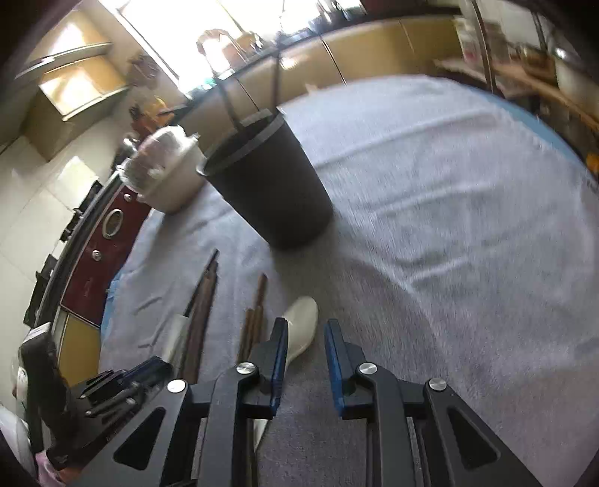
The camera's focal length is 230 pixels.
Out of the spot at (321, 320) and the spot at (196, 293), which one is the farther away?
The spot at (196, 293)

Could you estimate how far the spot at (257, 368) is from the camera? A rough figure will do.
8cm

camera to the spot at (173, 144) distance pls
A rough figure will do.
35cm

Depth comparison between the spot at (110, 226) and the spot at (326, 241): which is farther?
The spot at (110, 226)

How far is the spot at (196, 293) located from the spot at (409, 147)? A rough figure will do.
29cm

